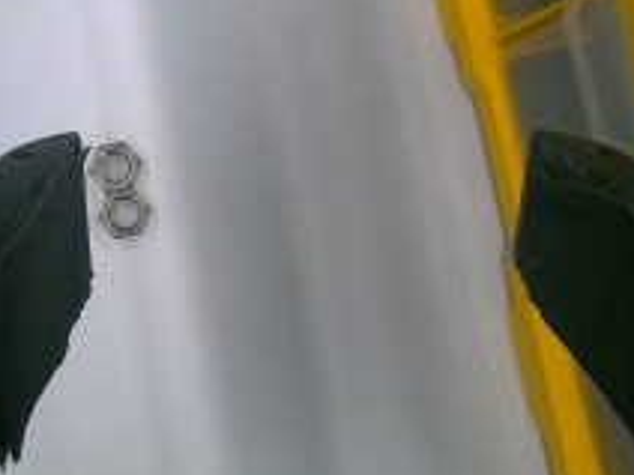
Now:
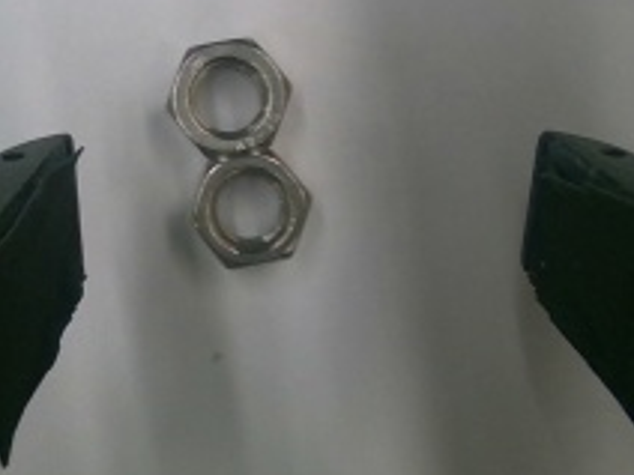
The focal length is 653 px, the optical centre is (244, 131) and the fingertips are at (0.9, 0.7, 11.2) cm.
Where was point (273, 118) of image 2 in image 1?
[134, 175]
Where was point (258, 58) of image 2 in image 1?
[128, 150]
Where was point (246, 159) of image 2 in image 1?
[122, 193]
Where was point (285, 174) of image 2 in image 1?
[139, 198]
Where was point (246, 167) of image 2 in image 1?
[122, 196]
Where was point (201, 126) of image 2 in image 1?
[103, 179]
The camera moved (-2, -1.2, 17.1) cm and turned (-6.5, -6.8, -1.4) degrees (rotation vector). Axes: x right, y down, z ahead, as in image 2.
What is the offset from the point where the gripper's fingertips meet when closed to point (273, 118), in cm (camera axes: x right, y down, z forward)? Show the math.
In image 1: (134, 175)
Lens distortion: small
With the camera's turn undone = (134, 175) rotated by (6.5, 6.8, 1.4) degrees = (213, 99)
Disparity in x = 213 - 273 = -60 px
Pixels from centre = 213 - 244 = -31 px
Depth = (focal length × move right - pixels from centre × move ahead) / disparity = (653 × (-2) - (-31) × 17.1) / (-60) = (-1306 - (-530.1)) / (-60) = -775.9 / (-60) = 12.9 cm
Right of the camera = (x - centre x) × depth / focal length = (273 - 244) × 12.9 / 653 = 0.6 cm
Down from the camera = (y - centre y) × depth / focal length = (118 - 131) × 12.9 / 653 = -0.3 cm
Offset = (right, down, depth) - fingertips = (0.6, -0.3, 12.9) - (0.9, 0.7, 11.2) = (-0.3, -1.0, 1.7) cm
Would closing now pinch that exact spot? no
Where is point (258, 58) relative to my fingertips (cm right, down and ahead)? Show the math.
In image 1: (128, 150)
Lens distortion: small
With the camera's turn undone = (128, 150) rotated by (6.5, 6.8, 1.4) degrees = (207, 74)
Disparity in x = 207 - 258 = -51 px
Pixels from centre = 207 - 244 = -37 px
Depth = (focal length × move right - pixels from centre × move ahead) / disparity = (653 × (-2) - (-37) × 17.1) / (-51) = (-1306 - (-632.7)) / (-51) = -673.3 / (-51) = 13.2 cm
Right of the camera = (x - centre x) × depth / focal length = (258 - 244) × 13.2 / 653 = 0.3 cm
Down from the camera = (y - centre y) × depth / focal length = (58 - 131) × 13.2 / 653 = -1.5 cm
Offset = (right, down, depth) - fingertips = (0.3, -1.5, 13.2) - (0.9, 0.7, 11.2) = (-0.6, -2.2, 2.0) cm
Would closing now pinch that exact spot? no
